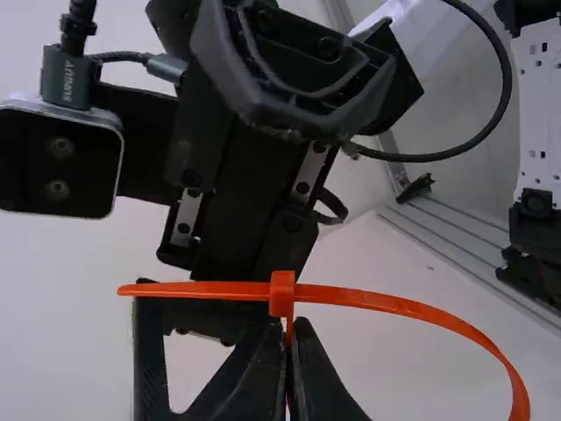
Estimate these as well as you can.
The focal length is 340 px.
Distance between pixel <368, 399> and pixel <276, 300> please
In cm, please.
Going straight from pixel <368, 399> to pixel <276, 300> covers 48.8 cm.

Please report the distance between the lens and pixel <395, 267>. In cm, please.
From the lens, pixel <395, 267> is about 70.9 cm away.

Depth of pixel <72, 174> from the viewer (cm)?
The depth of pixel <72, 174> is 13.3 cm.

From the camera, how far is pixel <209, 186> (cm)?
The z-distance from the camera to pixel <209, 186> is 14.0 cm.

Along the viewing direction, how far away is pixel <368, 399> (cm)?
Seen from the camera, pixel <368, 399> lies at a depth of 49.0 cm.

